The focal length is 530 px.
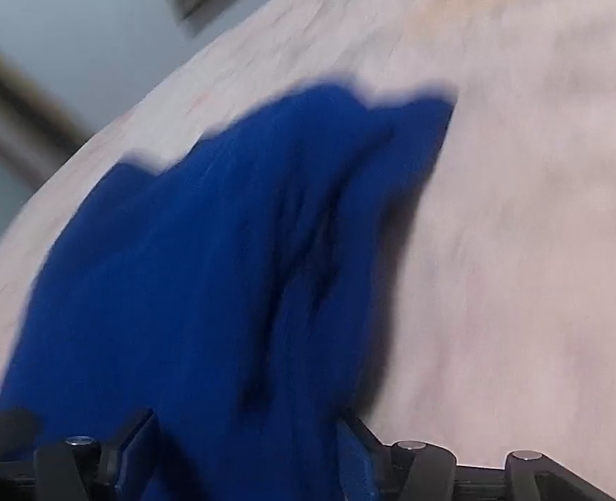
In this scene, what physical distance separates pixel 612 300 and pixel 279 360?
9.6 cm

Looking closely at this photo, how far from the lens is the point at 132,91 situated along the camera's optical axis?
1478 mm

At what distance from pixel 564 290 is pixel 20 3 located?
5.267 ft

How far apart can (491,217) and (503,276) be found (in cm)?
2.7

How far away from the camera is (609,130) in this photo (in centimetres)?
16.1

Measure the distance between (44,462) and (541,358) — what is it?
0.397ft

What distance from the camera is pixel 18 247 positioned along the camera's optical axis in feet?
2.17

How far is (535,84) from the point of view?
0.20m

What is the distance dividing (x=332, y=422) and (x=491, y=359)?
0.05 metres

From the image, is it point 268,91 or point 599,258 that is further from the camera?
point 268,91

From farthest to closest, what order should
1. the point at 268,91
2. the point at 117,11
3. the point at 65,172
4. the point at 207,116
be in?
the point at 117,11, the point at 65,172, the point at 207,116, the point at 268,91

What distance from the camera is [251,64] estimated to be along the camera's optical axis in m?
0.47

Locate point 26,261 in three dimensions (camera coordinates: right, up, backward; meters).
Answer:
(-0.341, -0.008, -0.583)

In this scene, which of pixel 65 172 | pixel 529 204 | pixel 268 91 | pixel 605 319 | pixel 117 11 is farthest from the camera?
pixel 117 11

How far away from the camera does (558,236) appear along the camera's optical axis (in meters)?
0.15

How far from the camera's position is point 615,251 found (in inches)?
5.27

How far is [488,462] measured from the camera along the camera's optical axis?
12.1 centimetres

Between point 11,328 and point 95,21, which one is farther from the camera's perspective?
point 95,21

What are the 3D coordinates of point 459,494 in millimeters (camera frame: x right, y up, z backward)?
(29, -43, -87)

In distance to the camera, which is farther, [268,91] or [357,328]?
[268,91]

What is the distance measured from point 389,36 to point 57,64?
1.39 metres

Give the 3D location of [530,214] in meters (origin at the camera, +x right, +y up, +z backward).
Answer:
(0.074, 0.013, -0.164)

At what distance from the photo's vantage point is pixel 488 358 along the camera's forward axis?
0.465ft
